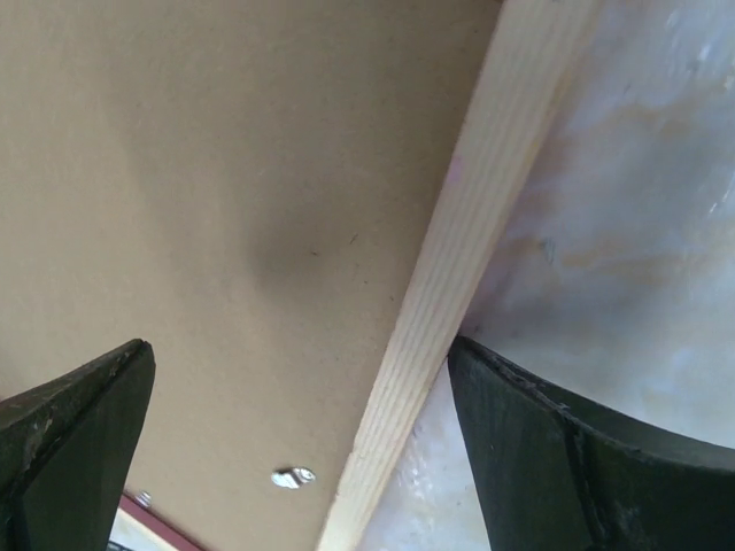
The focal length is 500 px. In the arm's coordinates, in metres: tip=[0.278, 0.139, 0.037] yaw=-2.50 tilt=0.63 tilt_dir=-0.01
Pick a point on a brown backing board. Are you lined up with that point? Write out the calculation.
Brown backing board: at (125, 169)
Where the gripper would land if lowered straight down: (335, 312)
Error right in the image ≈ -0.087 m
Error up in the image ≈ 0.037 m
Image right, in the arm's axes = (cos(yaw), sin(yaw)) = (cos(-2.50), sin(-2.50)) = (-0.801, -0.598)
Image up, in the arm's axes = (-sin(yaw), cos(yaw)) = (0.598, -0.801)
Move = error right * image right + error up * image up = -0.087 * (-0.801, -0.598) + 0.037 * (0.598, -0.801) = (0.092, 0.022) m
New position = tip + move = (0.278, 0.139) + (0.092, 0.022) = (0.370, 0.161) m
Length of the move = sqrt(0.092^2 + 0.022^2) = 0.095 m
Lined up (within 0.02 m)? 0.095 >= 0.02, so no
